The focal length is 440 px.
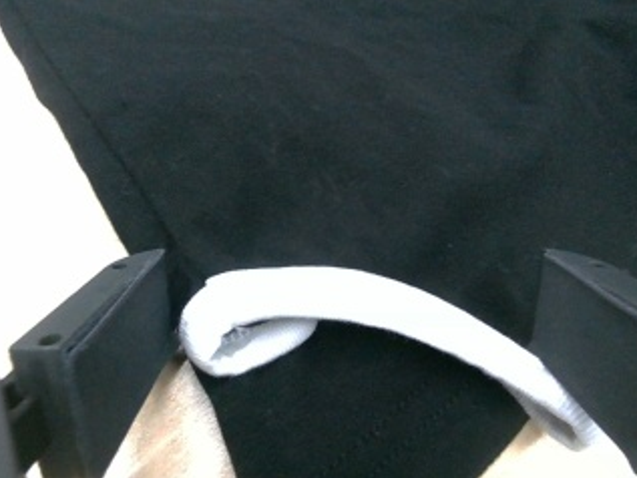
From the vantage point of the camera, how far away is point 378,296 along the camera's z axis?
92 millimetres

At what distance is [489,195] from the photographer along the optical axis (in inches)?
5.47

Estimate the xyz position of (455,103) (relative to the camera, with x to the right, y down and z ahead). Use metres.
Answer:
(0.052, -0.052, 0.166)

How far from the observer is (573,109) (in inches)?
6.75

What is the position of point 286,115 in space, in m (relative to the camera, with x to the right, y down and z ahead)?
(-0.011, -0.042, 0.149)

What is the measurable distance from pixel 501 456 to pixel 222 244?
84 mm

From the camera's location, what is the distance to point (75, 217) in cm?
11.5

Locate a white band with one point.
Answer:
[364, 300]

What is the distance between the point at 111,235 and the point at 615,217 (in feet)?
0.506

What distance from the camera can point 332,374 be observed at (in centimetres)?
9.8

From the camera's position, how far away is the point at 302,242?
12.4cm

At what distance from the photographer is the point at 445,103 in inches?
6.51

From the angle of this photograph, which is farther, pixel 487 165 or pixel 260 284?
pixel 487 165

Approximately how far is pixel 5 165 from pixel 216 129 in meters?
0.065

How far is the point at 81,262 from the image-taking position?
117 millimetres

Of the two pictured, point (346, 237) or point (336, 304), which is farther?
point (346, 237)

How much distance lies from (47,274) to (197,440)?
0.065 meters

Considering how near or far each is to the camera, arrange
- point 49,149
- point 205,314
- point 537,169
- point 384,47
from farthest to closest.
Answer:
point 384,47
point 537,169
point 49,149
point 205,314
